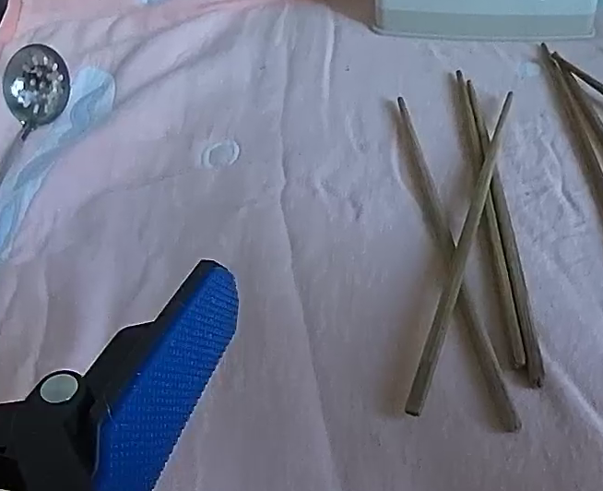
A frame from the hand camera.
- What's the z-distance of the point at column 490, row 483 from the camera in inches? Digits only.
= 8.4
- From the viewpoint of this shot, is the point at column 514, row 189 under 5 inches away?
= no
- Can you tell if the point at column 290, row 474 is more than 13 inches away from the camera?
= no
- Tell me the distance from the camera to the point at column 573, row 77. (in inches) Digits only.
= 14.5
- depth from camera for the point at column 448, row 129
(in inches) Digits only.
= 14.0
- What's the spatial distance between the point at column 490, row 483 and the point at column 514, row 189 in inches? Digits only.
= 6.9
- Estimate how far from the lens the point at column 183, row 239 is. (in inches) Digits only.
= 12.7
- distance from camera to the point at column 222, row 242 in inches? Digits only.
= 12.5
